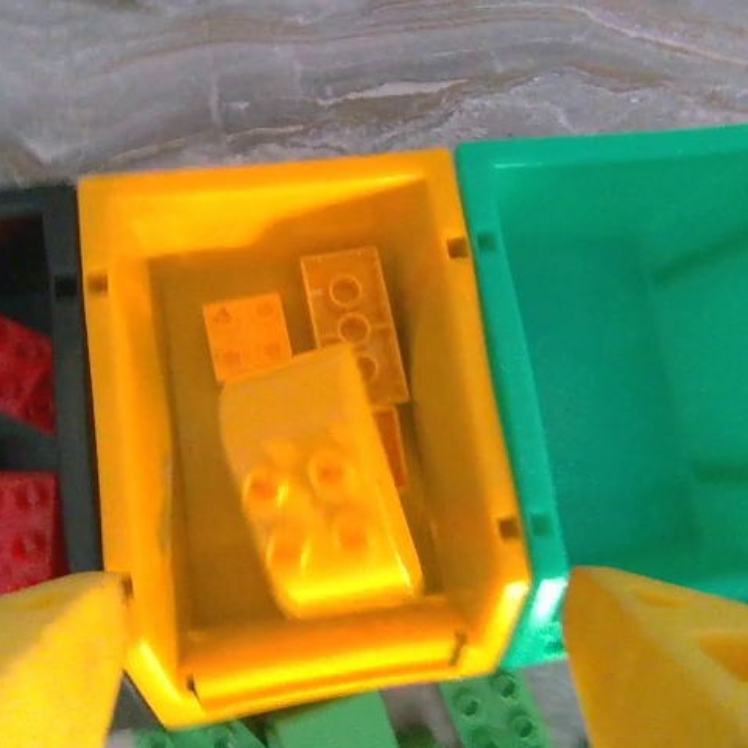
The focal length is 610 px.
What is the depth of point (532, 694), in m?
0.25
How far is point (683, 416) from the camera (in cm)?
26.8
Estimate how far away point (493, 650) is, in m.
0.21
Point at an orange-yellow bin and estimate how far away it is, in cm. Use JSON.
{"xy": [186, 240], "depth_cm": 22.3}
